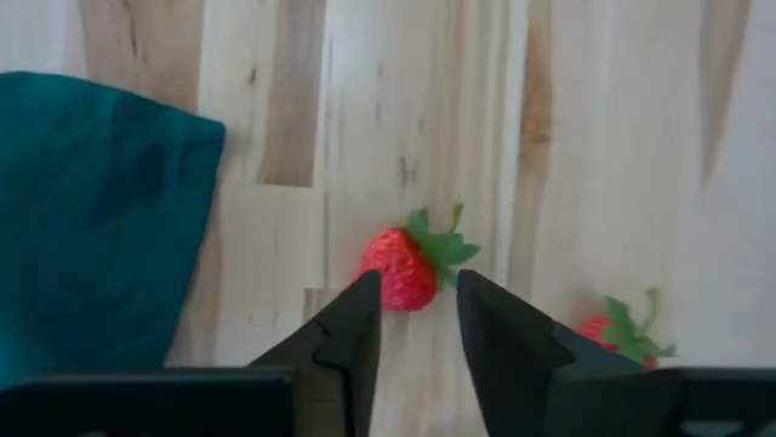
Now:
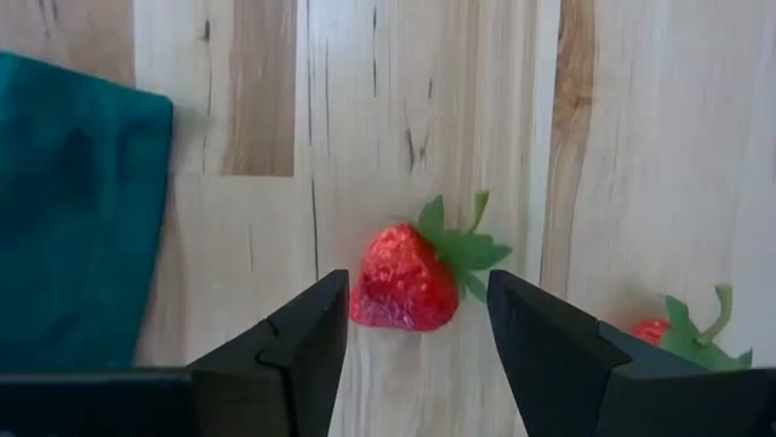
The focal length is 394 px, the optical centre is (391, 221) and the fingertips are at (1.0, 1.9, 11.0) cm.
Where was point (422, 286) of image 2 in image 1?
[409, 272]
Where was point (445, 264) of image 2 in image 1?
[427, 258]
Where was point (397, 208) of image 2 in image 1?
[391, 215]
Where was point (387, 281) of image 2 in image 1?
[382, 267]
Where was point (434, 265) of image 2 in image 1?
[419, 258]
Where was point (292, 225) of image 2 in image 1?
[309, 225]
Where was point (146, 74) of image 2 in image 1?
[206, 105]
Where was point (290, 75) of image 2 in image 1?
[314, 112]
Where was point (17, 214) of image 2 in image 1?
[103, 205]
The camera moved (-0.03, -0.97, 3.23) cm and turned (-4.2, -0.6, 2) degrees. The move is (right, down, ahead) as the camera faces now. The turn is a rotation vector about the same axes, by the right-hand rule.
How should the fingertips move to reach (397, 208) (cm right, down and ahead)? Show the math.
In image 1: (391, 215)
Lens distortion: small
Corrected for the turn = (391, 215) rotated by (4.2, 0.6, -2) degrees = (394, 186)
Disparity in y = 186 - 208 = -22 px
Pixels from centre = 186 - 221 = -35 px
Depth = (focal length · move down - pixels from centre · move ahead) / disparity = (394 · (-0.97) - (-35) · 3.23) / (-22) = (-382.18 - (-113.05)) / (-22) = -269.13 / (-22) = 12.2 cm
Right of the camera = (x - centre x) · depth / focal length = (397 - 391) · 12.2 / 394 = 0.2 cm
Down from the camera = (y - centre y) · depth / focal length = (208 - 221) · 12.2 / 394 = -0.4 cm
From the fingertips = (right, down, depth) - fingertips = (0.2, -0.4, 12.2) - (1.0, 1.9, 11.0) = (-0.8, -2.3, 1.2) cm
Between the fingers? no
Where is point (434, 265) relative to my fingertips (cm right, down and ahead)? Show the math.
In image 1: (419, 258)
Lens distortion: small
Corrected for the turn = (419, 258) rotated by (4.2, 0.6, -2) degrees = (424, 228)
Disparity in y = 228 - 265 = -37 px
Pixels from centre = 228 - 221 = 7 px
Depth = (focal length · move down - pixels from centre · move ahead) / disparity = (394 · (-0.97) - 7 · 3.23) / (-37) = (-382.18 - 22.61) / (-37) = -404.79 / (-37) = 10.9 cm
Right of the camera = (x - centre x) · depth / focal length = (434 - 391) · 10.9 / 394 = 1.2 cm
Down from the camera = (y - centre y) · depth / focal length = (265 - 221) · 10.9 / 394 = 1.2 cm
From the fingertips = (right, down, depth) - fingertips = (1.2, 1.2, 10.9) - (1.0, 1.9, 11.0) = (0.2, -0.7, -0.1) cm
Between the fingers? yes
